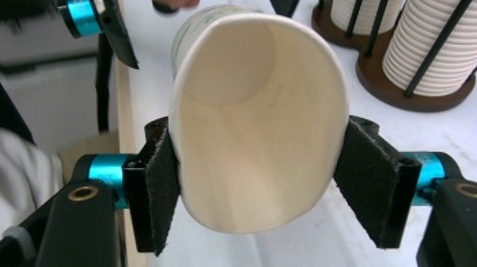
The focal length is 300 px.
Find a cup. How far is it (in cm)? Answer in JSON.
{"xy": [257, 111], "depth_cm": 13.9}
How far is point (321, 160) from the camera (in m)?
0.10
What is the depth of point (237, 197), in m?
0.10
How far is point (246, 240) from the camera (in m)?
0.21
